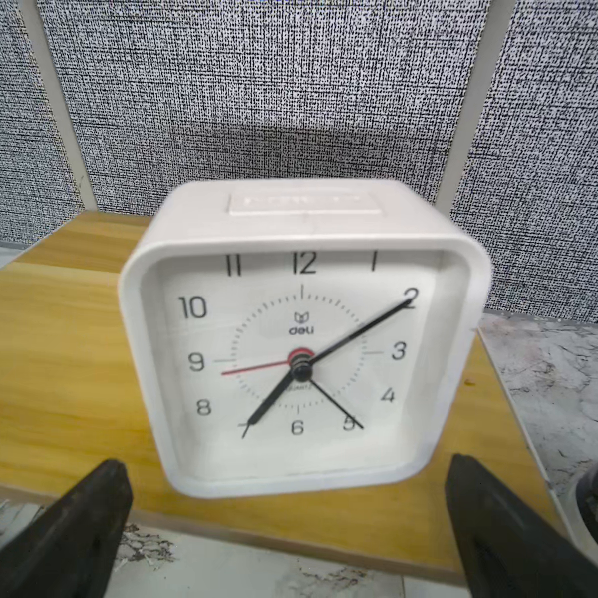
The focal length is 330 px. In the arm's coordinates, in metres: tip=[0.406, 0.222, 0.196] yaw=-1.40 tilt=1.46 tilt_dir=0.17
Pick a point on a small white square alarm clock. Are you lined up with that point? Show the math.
Small white square alarm clock: at (303, 337)
Spot straight below the gripper: (289, 524)
Offset right in the picture ≈ 0.003 m
Offset up in the picture ≈ 0.024 m
Picture right, in the arm's axes = (cos(yaw), sin(yaw)) = (cos(-1.40), sin(-1.40)) = (0.170, -0.985)
Picture up, in the arm's axes = (-sin(yaw), cos(yaw)) = (0.985, 0.170)
Move = offset right * picture right + offset up * picture up = 0.003 * (0.170, -0.985) + 0.024 * (0.985, 0.170) = (0.024, 0.001) m
Goal = tip + move = (0.406, 0.222) + (0.024, 0.001) = (0.430, 0.223) m
Distance to move = sqrt(0.024^2 + 0.001^2) = 0.024 m
Lined up (within 0.02 m)? 0.024 >= 0.02, so no
